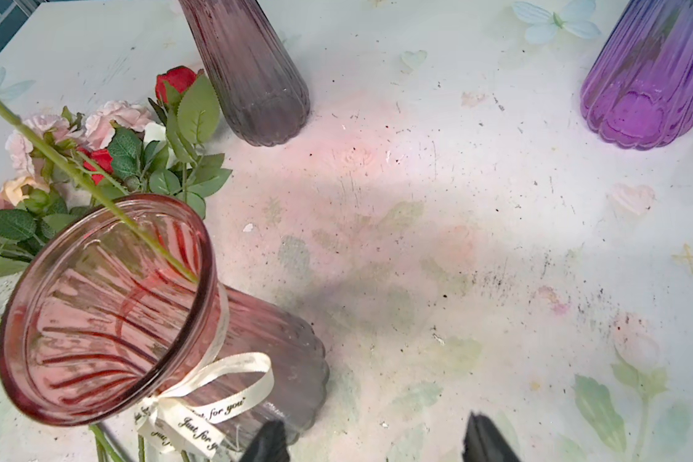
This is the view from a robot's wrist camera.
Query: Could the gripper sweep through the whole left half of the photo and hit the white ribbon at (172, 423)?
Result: yes
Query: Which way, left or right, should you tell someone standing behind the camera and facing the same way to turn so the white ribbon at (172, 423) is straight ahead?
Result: left
